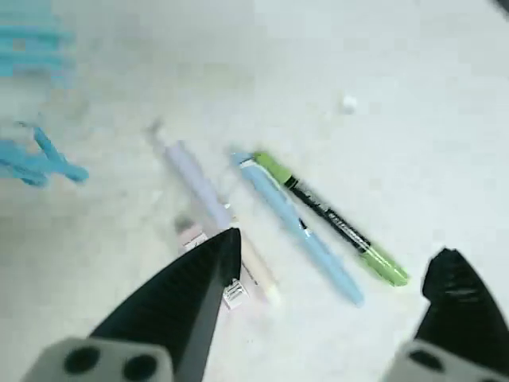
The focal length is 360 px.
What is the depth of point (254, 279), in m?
0.238
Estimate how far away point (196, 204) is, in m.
0.231
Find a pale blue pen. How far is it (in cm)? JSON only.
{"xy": [329, 264], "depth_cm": 24.7}
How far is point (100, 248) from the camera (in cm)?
22.0
